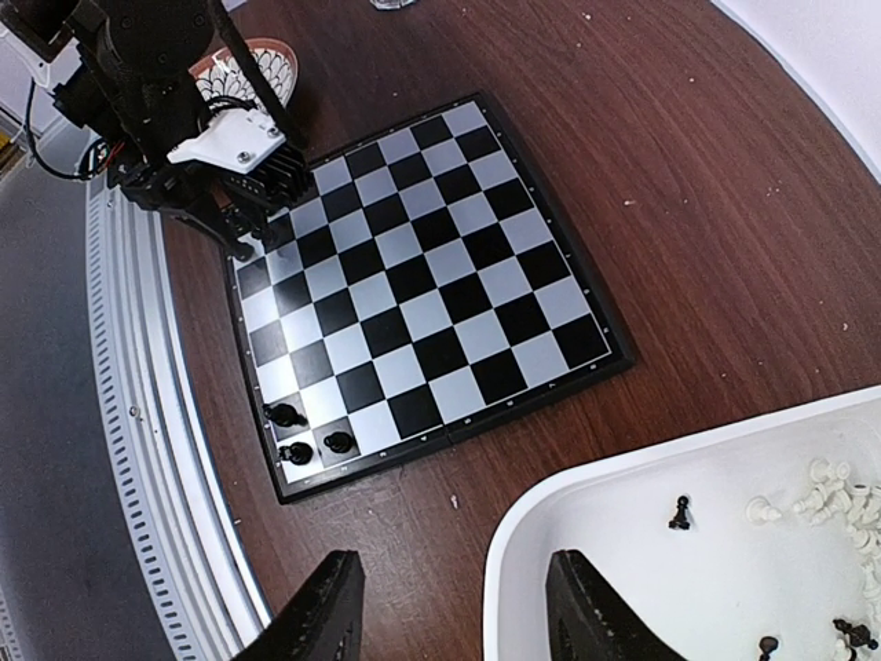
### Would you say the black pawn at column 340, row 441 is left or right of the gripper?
Left, judging by the image.

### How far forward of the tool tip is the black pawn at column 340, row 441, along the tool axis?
Approx. 0.199 metres.

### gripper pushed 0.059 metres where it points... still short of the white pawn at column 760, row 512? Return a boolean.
true

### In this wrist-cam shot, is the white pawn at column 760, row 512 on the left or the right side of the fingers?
Right for the white pawn at column 760, row 512.

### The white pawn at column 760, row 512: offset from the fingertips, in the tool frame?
Move 0.229 metres right, 0.148 metres down and 0.134 metres forward.

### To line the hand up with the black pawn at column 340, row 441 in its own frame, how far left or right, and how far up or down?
Go 0.079 metres left and 0.116 metres down.

